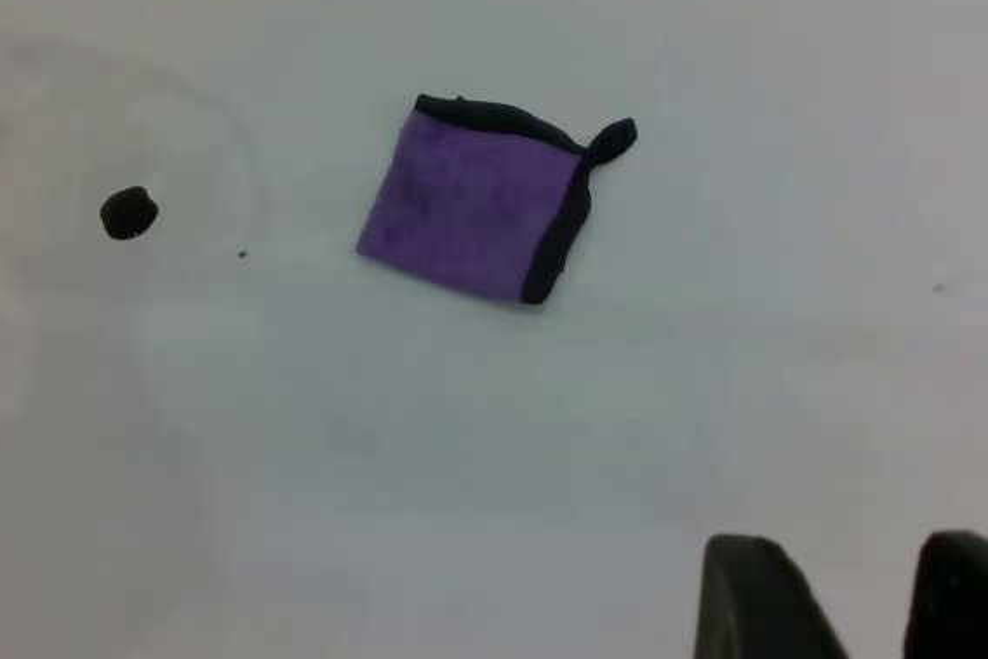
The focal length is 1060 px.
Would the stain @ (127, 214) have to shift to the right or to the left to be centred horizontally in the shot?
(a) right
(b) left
(a)

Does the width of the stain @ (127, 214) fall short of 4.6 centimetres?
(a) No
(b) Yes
(b)

